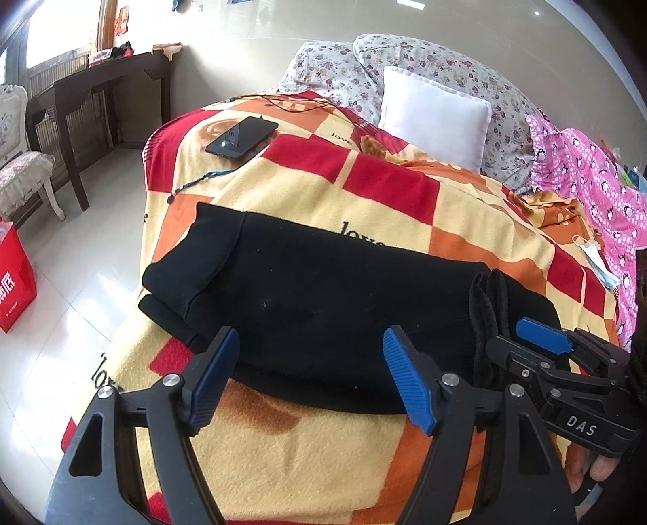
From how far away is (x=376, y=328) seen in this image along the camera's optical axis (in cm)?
17.6

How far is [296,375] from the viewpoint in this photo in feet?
0.48

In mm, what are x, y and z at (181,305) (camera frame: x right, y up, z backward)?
(-86, -27, -149)

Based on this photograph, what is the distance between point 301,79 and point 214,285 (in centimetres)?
94.6

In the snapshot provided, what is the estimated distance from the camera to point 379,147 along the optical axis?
0.63 metres

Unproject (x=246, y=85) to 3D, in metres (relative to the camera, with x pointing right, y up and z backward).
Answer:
(-0.363, 1.013, -1.114)

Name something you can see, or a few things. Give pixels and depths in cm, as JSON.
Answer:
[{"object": "black pants", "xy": [324, 307], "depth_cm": 18.0}]

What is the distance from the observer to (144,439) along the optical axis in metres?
0.10

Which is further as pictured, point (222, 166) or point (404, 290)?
point (222, 166)

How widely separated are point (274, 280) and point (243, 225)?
59mm

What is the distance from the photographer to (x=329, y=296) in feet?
0.61

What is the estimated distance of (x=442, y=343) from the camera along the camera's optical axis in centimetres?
16.9

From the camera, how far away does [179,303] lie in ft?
0.49

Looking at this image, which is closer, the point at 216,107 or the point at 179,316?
the point at 179,316

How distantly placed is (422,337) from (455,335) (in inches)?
1.14

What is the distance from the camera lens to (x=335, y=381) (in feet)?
0.48

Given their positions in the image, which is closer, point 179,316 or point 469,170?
point 179,316

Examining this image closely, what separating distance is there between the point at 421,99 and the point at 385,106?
12.4 centimetres
